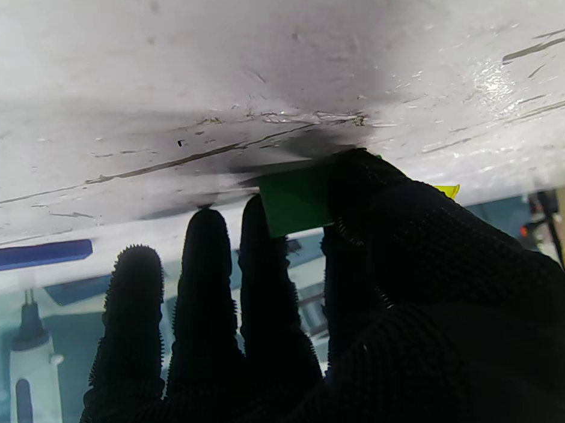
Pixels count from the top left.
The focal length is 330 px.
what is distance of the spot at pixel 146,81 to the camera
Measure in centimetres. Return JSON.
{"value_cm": 4.7}

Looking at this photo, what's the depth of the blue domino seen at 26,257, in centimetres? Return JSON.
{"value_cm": 13.4}

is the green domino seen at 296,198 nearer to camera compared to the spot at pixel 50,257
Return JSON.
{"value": true}

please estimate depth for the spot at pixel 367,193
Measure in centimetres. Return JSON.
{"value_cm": 7.2}

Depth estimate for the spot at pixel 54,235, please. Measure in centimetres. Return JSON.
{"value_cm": 12.7}

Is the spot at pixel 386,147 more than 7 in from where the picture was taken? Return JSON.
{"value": false}

